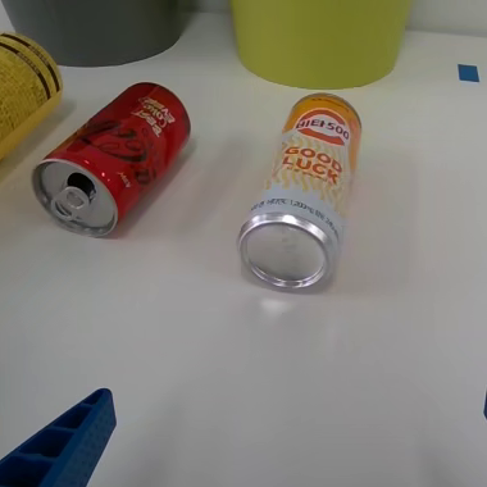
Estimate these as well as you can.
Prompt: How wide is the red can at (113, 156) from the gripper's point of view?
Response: 5.2 cm

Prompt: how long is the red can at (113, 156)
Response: 11.1 cm

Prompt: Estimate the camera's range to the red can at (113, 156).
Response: 27.9 cm

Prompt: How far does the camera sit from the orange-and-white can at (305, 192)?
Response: 25.1 cm

